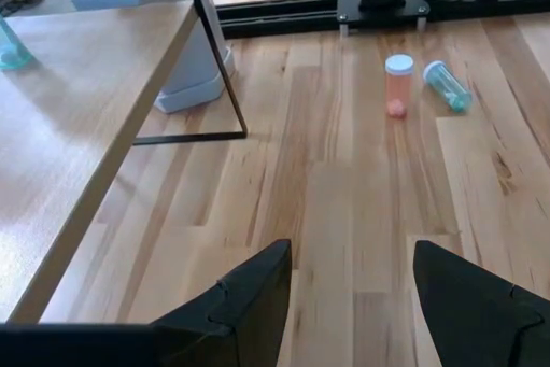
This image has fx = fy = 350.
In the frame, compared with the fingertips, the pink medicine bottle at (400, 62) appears higher.
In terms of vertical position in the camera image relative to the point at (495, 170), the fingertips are further down.
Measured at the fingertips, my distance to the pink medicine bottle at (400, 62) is 278 mm.
